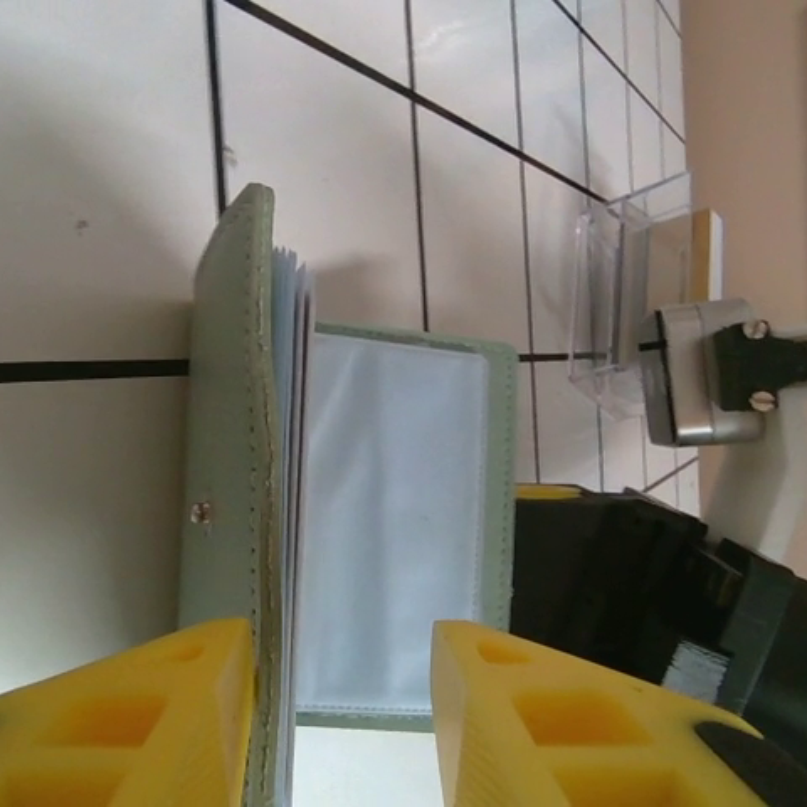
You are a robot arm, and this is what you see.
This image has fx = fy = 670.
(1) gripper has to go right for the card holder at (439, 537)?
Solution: yes
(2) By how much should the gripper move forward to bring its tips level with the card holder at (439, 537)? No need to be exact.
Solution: roughly 3 inches
